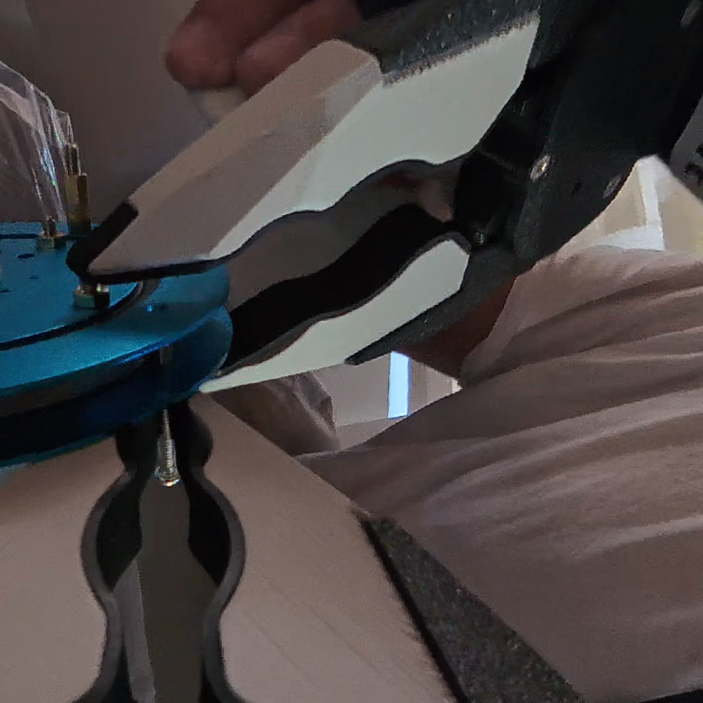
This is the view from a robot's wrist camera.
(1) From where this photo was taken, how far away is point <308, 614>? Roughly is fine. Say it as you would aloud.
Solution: Eight centimetres
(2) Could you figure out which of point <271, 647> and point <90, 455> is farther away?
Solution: Point <90, 455>
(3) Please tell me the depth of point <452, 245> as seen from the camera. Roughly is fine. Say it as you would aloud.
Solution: Nineteen centimetres
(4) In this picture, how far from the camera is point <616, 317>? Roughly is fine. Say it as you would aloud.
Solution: Forty-four centimetres
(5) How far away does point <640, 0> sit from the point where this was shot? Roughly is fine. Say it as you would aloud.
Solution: Seventeen centimetres
